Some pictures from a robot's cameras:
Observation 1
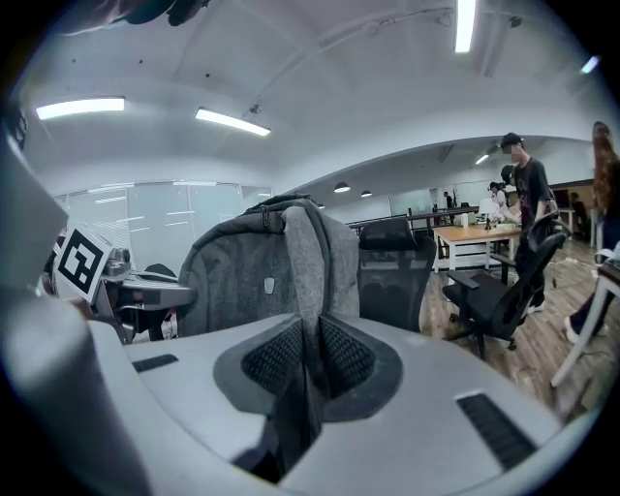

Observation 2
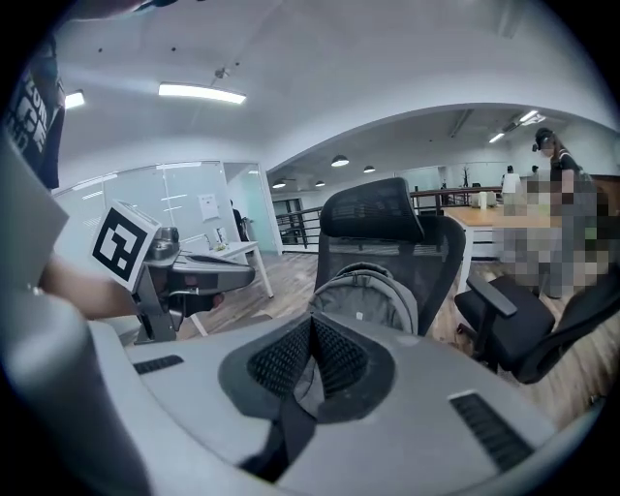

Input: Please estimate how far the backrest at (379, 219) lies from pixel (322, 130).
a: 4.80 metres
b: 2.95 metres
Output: b
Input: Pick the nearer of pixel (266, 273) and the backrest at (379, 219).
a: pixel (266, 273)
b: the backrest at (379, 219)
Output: b
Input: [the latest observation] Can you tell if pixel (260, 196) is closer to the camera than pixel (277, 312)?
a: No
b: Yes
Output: a
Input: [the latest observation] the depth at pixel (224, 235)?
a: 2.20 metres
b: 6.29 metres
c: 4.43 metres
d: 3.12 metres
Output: a
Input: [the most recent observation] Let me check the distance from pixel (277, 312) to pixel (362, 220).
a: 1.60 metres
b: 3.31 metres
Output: a
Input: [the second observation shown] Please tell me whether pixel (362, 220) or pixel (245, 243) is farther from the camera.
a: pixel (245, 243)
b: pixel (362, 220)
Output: a
